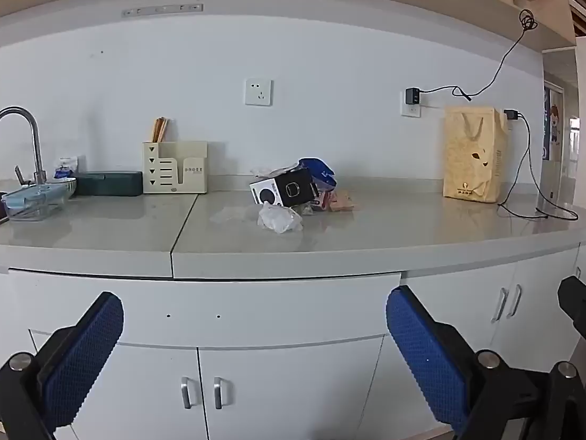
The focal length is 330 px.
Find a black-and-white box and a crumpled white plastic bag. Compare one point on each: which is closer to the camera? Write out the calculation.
Black-and-white box: pixel (283, 189), depth ≈ 74.6 cm
Crumpled white plastic bag: pixel (280, 218), depth ≈ 64.3 cm
Compare the depths: 64.3 < 74.6
Closer to the camera: crumpled white plastic bag
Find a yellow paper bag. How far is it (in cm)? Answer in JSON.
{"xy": [475, 153], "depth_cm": 95.7}
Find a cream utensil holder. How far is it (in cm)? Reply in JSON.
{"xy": [175, 168], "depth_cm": 100.4}
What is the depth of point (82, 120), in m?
1.03
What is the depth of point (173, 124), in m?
1.06
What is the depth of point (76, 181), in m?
0.98
